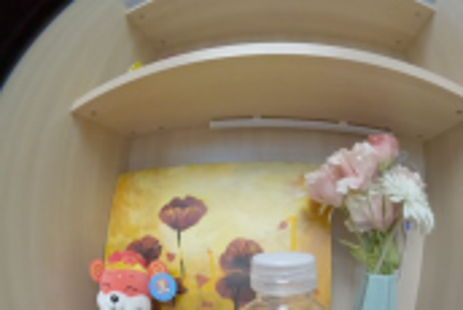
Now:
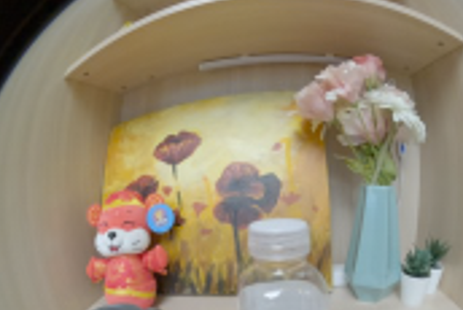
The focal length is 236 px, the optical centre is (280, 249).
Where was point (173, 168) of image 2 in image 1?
[178, 235]
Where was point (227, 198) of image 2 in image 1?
[230, 274]
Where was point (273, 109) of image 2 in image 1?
[281, 183]
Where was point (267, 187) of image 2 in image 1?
hidden
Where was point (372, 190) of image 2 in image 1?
[374, 278]
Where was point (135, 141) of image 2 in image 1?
[141, 197]
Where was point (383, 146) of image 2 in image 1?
[389, 235]
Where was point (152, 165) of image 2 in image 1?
[157, 227]
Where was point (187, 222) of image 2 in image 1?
[189, 292]
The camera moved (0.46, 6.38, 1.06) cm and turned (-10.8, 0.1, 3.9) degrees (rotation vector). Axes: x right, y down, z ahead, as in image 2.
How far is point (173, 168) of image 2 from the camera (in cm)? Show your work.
In image 1: (178, 235)
Lens distortion: too large to triangulate
Depth ≈ 41.3 cm
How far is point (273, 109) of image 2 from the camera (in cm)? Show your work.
In image 1: (281, 183)
Lens distortion: too large to triangulate
Depth ≈ 39.6 cm
